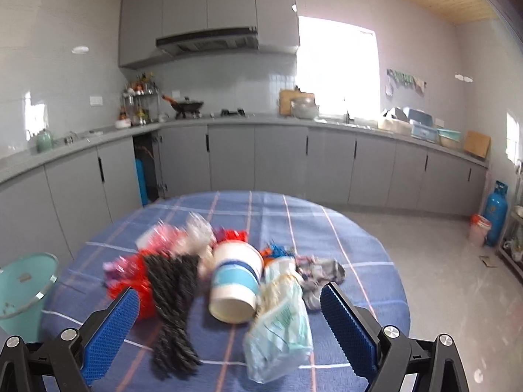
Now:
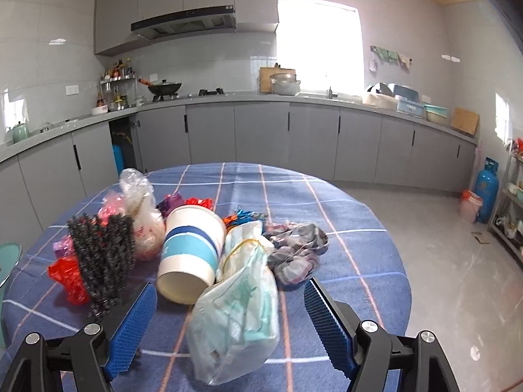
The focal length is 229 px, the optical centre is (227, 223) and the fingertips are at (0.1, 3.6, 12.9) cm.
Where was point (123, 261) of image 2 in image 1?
[193, 291]
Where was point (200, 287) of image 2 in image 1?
[247, 310]
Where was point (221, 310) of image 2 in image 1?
[268, 329]
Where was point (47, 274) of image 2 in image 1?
[102, 293]
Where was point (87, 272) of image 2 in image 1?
[161, 298]
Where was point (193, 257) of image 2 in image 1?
[241, 286]
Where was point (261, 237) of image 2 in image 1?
[295, 273]
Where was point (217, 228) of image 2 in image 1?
[257, 261]
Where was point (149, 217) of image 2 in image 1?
[205, 253]
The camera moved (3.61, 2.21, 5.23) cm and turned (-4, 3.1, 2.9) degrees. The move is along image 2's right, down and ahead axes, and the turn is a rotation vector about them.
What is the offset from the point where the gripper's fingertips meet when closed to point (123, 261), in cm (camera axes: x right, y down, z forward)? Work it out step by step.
Same point in image 1: (193, 291)
Lens distortion: too large to triangulate
Depth by eye: about 15.1 cm
Right of the camera: about -7.5 cm
Down from the camera: about 2.7 cm
Offset = (right, down, depth) - fingertips = (-7.5, 2.7, 15.1) - (0.1, 3.6, 12.9) = (-7.6, -0.9, 2.2) cm
Would the fingertips close on that exact spot? no
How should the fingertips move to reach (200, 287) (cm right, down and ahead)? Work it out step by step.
Same point in image 1: (247, 310)
Lens distortion: small
With the camera's turn undone = (247, 310) rotated by (4, -3.1, -2.9) degrees = (238, 291)
Disparity in x = 238 - 200 = 38 px
Pixels from centre = 238 - 227 = 11 px
Depth = (focal length * move right - pixels from centre * move ahead) / disparity = (229 * 3.61 - 11 * 5.23) / 38 = (826.69 - 57.53) / 38 = 769.16 / 38 = 20.2 cm
Right of the camera: about -2.5 cm
Down from the camera: about 5.9 cm
Offset = (right, down, depth) - fingertips = (-2.5, 5.9, 20.2) - (0.1, 3.6, 12.9) = (-2.6, 2.3, 7.3) cm
Would the fingertips close on that exact spot? no
